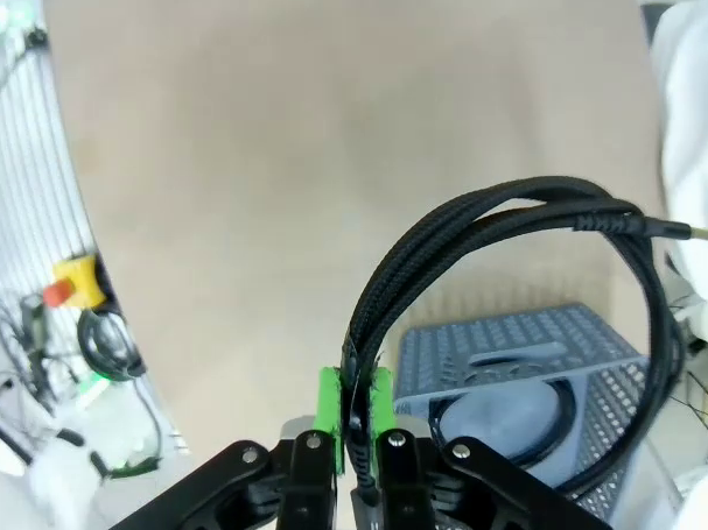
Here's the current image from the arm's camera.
Find the distance between the spot at [301, 253] and the camera. Give it in centimeters. No need to be exact. -> 39 centimetres
What's the length of the vector from the spot at [274, 210] to the spot at [581, 516], in centimeters? No need to be exact. -> 35 centimetres
Estimate the distance from the camera to the spot at [235, 422]. Give it in centimeters. No need to be exact. -> 47 centimetres
Is the spot at [581, 516] or the spot at [224, 203] the nearer one? -> the spot at [581, 516]
Where along the depth axis is the spot at [274, 210], counting from the camera, in centimeters? No need to be exact. -> 38 centimetres
How far is the spot at [273, 89] from where the picture was taken, in centimeters? No need to be exact. -> 35 centimetres
